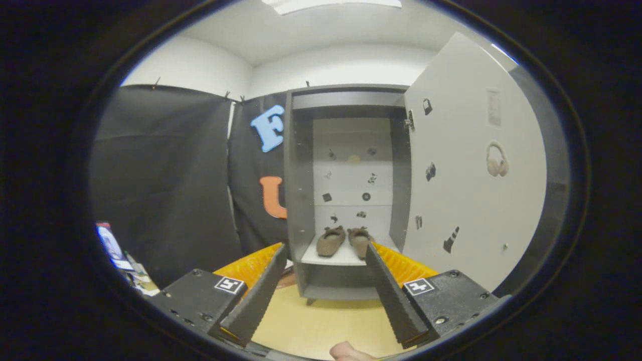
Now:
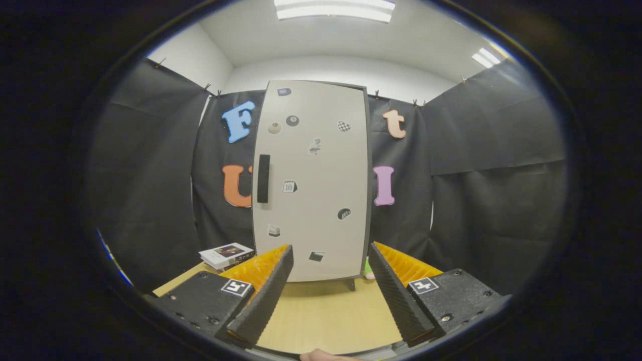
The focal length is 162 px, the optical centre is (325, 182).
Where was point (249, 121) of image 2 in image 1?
[280, 127]
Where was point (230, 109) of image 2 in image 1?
[258, 115]
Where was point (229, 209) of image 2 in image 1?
[271, 221]
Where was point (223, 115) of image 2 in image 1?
[252, 123]
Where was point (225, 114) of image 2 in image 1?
[253, 121]
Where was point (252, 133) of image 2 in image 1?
[284, 140]
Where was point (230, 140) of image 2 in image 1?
[264, 149]
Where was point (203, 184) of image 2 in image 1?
[242, 197]
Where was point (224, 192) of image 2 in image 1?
[264, 204]
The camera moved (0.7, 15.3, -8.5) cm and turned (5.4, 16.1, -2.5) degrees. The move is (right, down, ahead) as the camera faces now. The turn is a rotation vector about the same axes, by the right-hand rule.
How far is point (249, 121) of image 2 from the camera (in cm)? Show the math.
Same point in image 1: (280, 127)
Lens distortion: too large to triangulate
Depth ~ 96.3 cm
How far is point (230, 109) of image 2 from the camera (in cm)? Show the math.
Same point in image 1: (258, 115)
Lens distortion: too large to triangulate
Depth ~ 96.2 cm
